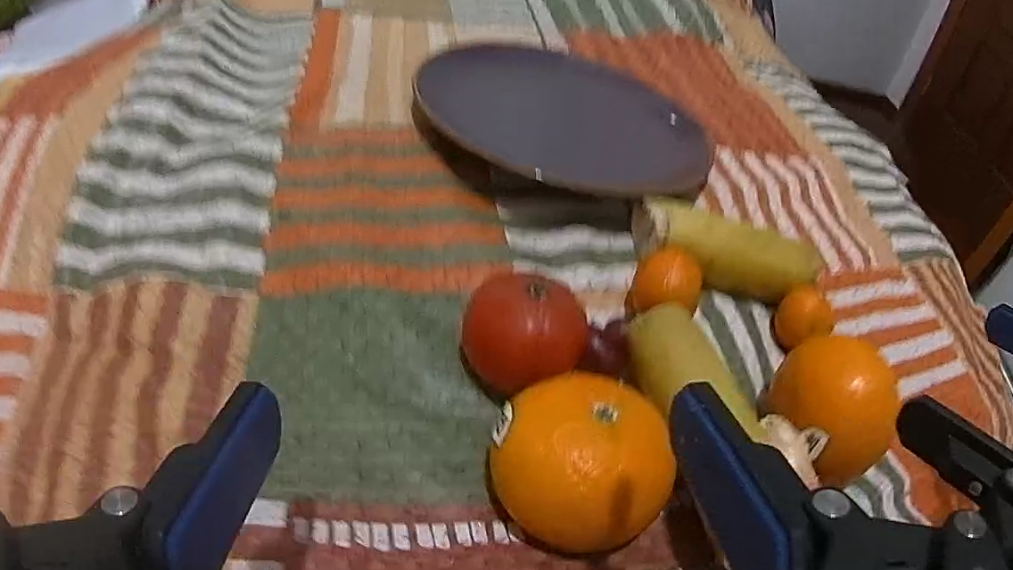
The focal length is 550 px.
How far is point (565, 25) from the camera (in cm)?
48.0
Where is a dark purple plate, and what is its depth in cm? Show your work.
Pixel: (555, 118)
Endpoints: (418, 72), (708, 169)
Size in the image = √((708 − 418)² + (169 − 72)²) = 306 px
True size ≈ 18.9 cm
Depth = focal length × true size ÷ size in the image = 550 × 18.9 ÷ 306 = 34.0 cm
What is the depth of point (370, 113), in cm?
32.4
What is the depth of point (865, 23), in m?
1.56
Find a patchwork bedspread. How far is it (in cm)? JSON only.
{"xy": [218, 199], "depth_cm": 25.6}
